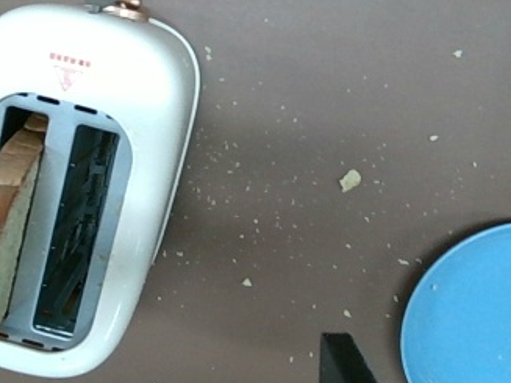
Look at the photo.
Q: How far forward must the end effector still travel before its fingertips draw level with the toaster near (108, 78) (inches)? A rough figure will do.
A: 7
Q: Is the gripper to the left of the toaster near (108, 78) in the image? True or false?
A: False.
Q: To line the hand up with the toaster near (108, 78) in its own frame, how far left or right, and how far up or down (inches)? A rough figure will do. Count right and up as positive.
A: [-1, 3]
